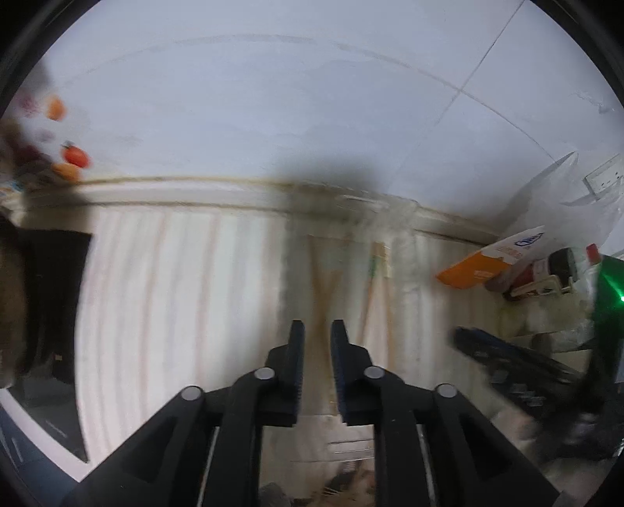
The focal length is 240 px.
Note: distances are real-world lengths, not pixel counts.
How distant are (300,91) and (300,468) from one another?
0.429 meters

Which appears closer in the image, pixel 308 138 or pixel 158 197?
pixel 308 138

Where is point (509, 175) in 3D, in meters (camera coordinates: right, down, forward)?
(0.260, -0.118, 0.220)

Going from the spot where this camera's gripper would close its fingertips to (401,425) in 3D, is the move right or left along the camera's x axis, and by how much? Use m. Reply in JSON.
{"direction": "right", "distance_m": 0.025}

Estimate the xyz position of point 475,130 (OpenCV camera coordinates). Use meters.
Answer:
(0.169, -0.139, 0.176)

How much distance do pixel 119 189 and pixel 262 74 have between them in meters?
0.300

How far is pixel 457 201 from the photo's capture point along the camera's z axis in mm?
299

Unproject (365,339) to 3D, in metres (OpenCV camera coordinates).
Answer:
(0.070, 0.100, 0.302)

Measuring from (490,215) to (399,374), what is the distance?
0.293 meters

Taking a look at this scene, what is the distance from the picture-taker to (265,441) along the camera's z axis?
0.239 metres

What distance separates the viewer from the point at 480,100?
14.0cm

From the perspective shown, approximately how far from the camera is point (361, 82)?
0.513 feet

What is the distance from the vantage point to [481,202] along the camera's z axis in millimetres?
288

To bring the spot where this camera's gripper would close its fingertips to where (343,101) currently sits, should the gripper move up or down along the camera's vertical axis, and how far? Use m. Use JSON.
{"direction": "up", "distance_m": 0.182}

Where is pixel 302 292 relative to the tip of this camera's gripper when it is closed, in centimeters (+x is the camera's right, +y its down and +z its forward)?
(-1.4, 0.1, 17.6)

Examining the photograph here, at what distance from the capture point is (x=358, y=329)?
11.93 inches

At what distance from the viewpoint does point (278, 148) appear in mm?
244

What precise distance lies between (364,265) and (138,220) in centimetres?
35.0

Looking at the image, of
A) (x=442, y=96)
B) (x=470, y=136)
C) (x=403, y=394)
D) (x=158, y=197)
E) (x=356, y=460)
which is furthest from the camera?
(x=158, y=197)

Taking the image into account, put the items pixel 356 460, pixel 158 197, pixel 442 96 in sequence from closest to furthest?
pixel 442 96 < pixel 356 460 < pixel 158 197

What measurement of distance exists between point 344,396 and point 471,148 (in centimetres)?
27.4

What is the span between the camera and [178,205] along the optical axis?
1.020 feet

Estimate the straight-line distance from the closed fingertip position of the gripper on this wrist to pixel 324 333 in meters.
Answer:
0.173

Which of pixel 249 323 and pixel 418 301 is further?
pixel 418 301

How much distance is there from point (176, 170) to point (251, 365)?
277mm

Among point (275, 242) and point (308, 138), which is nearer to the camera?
point (308, 138)

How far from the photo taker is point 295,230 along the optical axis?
1.084 ft
